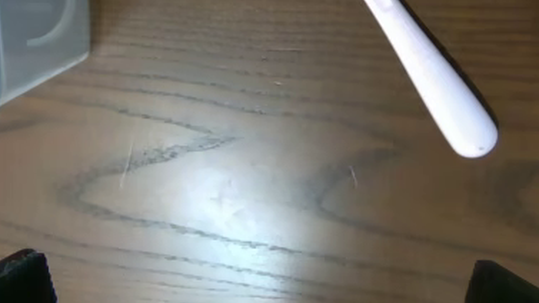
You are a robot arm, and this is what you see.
Does hugging the right side of the frame give less or more clearance from the pale pink fork near column 392, row 12 than hugging the left side?
less
If the robot shifts sideways to the camera's left, does it go away from or toward the pale pink fork near column 392, row 12?
away from
